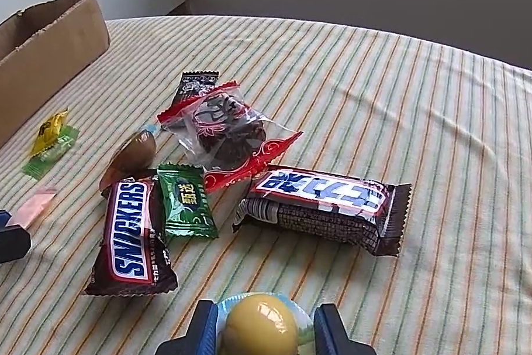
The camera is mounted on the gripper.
How wide is the green candy wrapper at (186,202) from the gripper's point of view? Roughly is fine.
about 2 centimetres
Can you tell how far the brown chocolate bar at (133,239) is from the camera? Roughly is fine.
about 15 centimetres
i need the depth for the green candy wrapper at (186,202)
Roughly is fine.
about 17 centimetres
